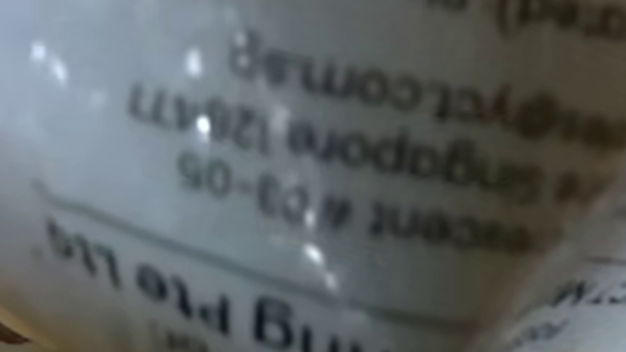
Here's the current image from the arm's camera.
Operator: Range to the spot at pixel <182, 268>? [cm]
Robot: About 7.3 cm
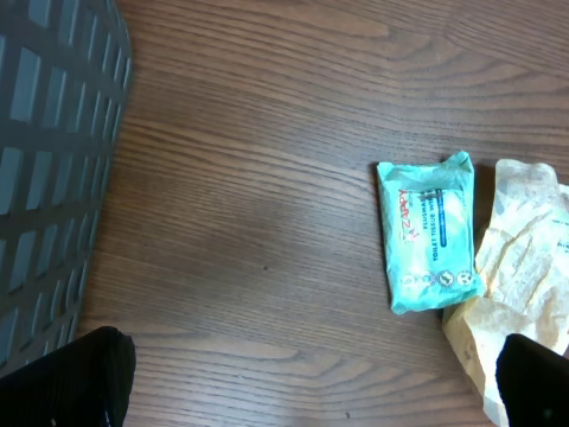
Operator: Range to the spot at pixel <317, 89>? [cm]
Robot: About 31.4 cm
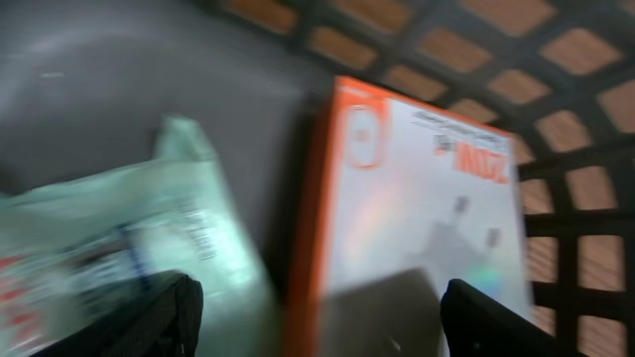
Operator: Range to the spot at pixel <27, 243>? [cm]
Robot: About 9.1 cm
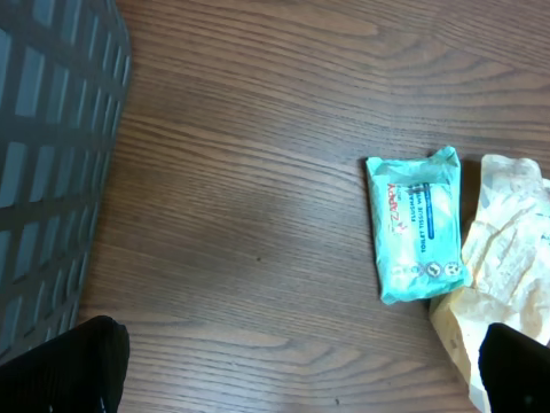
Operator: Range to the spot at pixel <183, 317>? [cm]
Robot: About 32.8 cm
